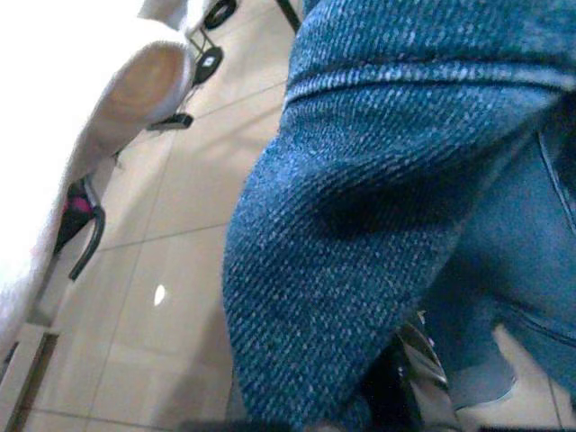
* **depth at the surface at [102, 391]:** 1044 mm
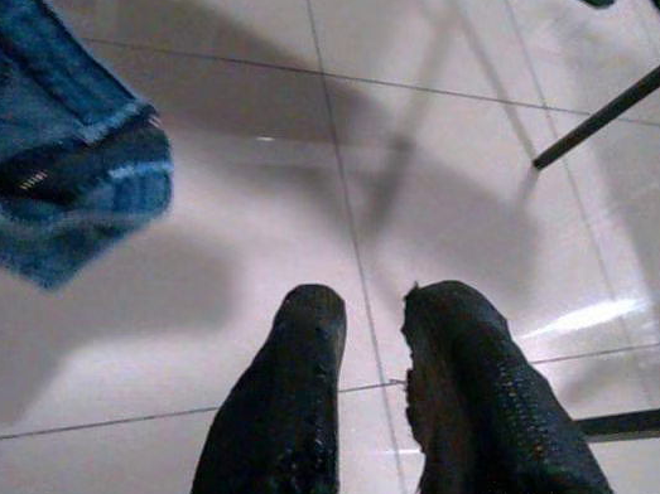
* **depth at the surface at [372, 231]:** 854 mm
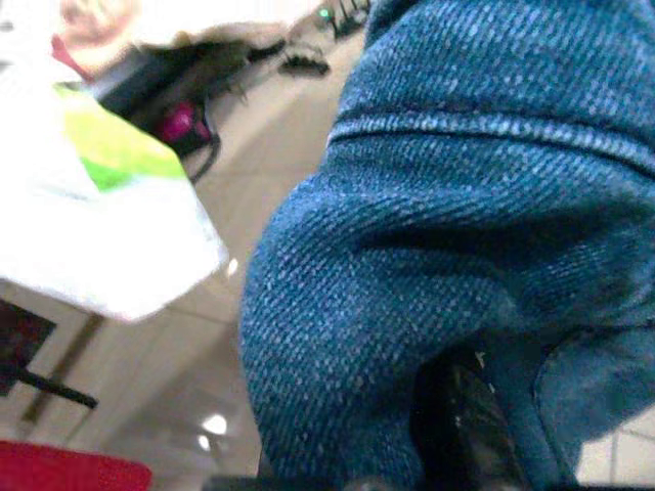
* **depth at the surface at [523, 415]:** 94 mm
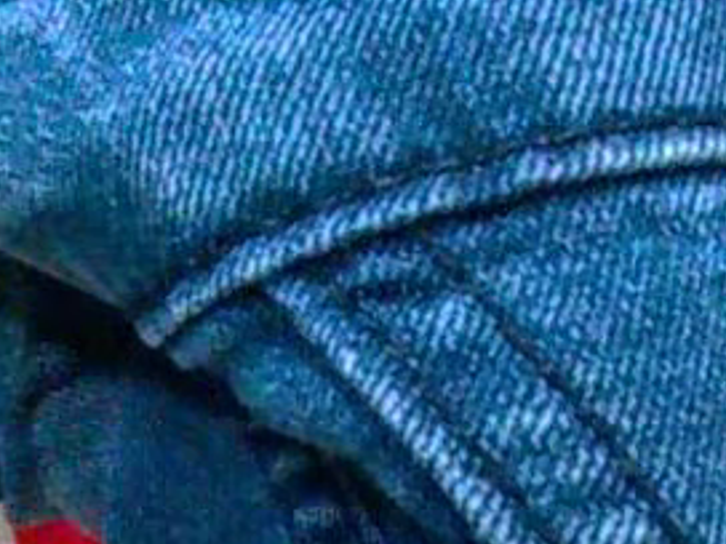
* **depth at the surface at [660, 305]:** 64 mm
